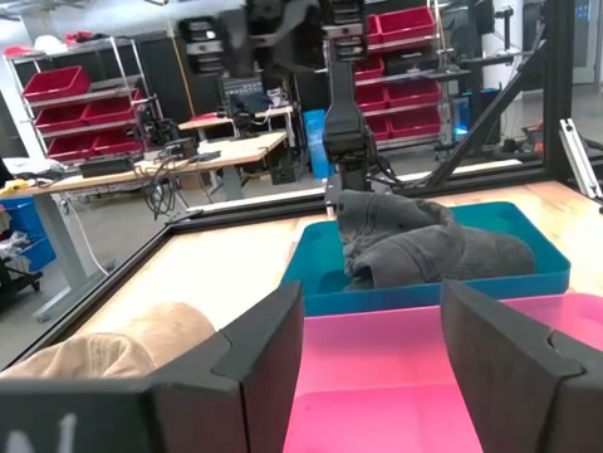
| the surface at (49, 102) range from camera (m) | 3.74 |
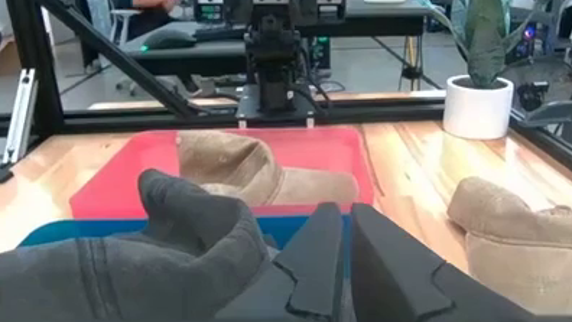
| the surface at (133, 107) range from camera (m) | 0.80 |
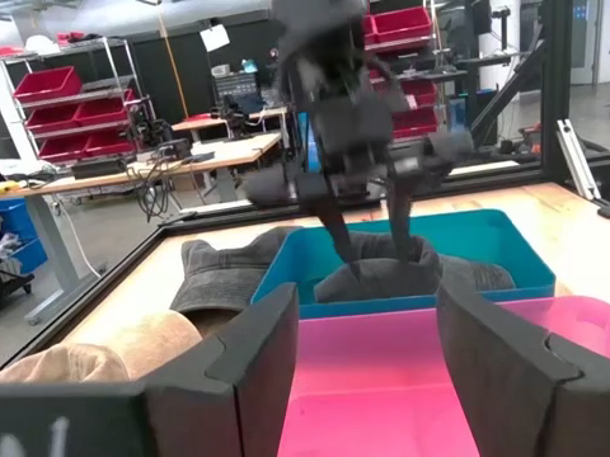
| the surface at (600, 24) range from camera (m) | 3.71 |
